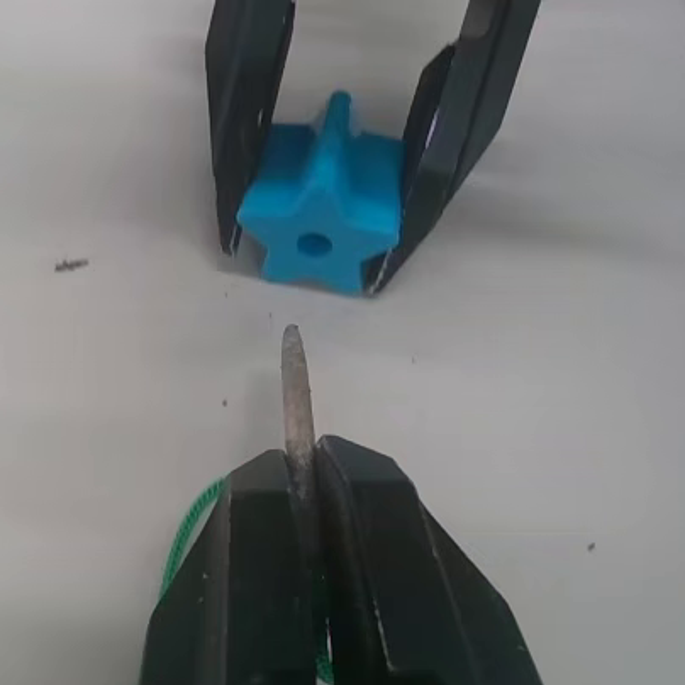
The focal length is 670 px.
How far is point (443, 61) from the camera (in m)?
0.125
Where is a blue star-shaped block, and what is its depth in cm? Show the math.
Location: (321, 204)
Opposite edges: (259, 167), (400, 223)
Apparent span = √((400 − 259)² + (223 − 167)²) = 152 px
Physical span ≈ 3.0 cm
Depth = focal length × physical span / apparent span = 670 × 3.0 / 152 = 13.2 cm
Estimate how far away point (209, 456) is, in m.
0.120
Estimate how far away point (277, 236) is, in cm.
13.1
